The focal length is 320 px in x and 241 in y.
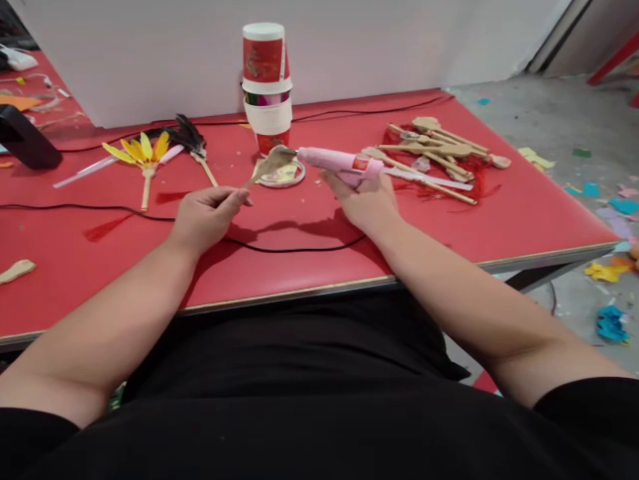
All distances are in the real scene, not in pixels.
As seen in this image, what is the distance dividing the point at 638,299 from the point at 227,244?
1.53m

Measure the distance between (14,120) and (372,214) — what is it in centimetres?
61.0

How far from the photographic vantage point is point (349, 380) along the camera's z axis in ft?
0.80

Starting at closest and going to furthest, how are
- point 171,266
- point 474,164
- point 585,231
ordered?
point 171,266 → point 585,231 → point 474,164

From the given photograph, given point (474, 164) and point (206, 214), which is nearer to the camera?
point (206, 214)

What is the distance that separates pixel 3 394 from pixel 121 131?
684 mm

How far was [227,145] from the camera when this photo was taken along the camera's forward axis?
25.46 inches

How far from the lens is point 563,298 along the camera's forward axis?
1.25 m

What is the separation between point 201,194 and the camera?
1.367 feet

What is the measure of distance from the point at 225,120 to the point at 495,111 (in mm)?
1976

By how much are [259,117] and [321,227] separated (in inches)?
9.96

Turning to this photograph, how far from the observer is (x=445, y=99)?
781mm

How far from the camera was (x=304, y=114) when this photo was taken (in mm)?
716

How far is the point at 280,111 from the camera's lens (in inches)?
21.19

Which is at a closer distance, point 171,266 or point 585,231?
point 171,266

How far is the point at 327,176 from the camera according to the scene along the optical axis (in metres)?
0.44

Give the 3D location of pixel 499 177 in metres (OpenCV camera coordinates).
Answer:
(0.296, -0.133, 0.593)

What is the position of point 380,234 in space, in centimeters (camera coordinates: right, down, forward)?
(7.5, -0.7, 41.9)

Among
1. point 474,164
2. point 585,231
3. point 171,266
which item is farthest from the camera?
point 474,164

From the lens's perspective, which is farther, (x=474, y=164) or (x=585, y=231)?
(x=474, y=164)

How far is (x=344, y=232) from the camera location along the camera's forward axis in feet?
1.61

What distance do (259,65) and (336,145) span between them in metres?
0.22

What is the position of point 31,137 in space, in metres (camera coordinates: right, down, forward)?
(-0.503, -0.234, 0.547)
